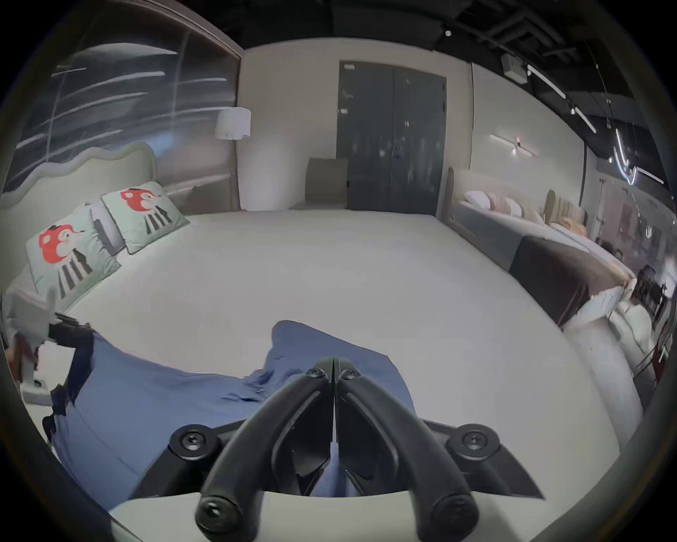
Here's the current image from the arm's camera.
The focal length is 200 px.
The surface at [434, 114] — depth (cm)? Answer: 191.3 cm
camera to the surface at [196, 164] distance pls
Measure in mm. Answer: 1522 mm
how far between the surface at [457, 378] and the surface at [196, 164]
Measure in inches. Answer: 95.8 in
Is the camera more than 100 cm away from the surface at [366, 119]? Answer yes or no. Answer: Yes
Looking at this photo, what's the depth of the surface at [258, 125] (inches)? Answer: 79.5 in
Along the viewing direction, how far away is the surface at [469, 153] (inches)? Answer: 83.2 in
